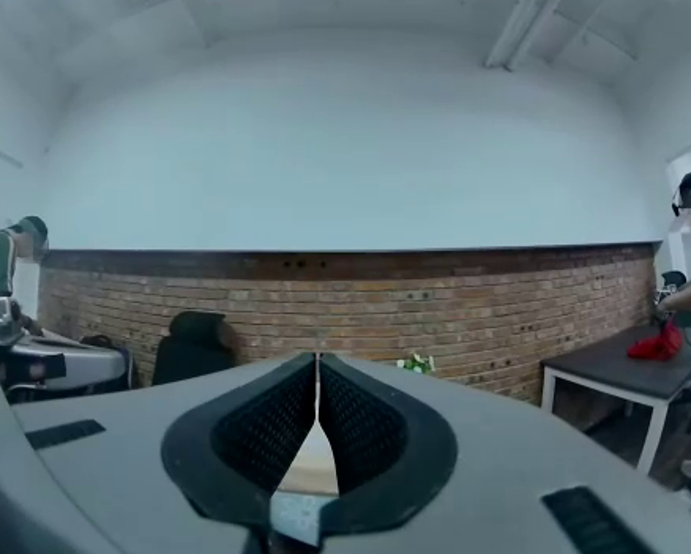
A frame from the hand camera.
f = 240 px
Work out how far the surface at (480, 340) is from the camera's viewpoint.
125.1 centimeters.
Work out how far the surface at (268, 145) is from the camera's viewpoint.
111.2 centimeters.
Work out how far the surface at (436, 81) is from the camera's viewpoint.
118.7 centimeters.
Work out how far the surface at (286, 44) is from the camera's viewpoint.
114.7 centimeters.
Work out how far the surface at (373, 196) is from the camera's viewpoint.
112.4 centimeters.
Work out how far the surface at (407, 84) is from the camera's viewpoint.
117.5 centimeters.
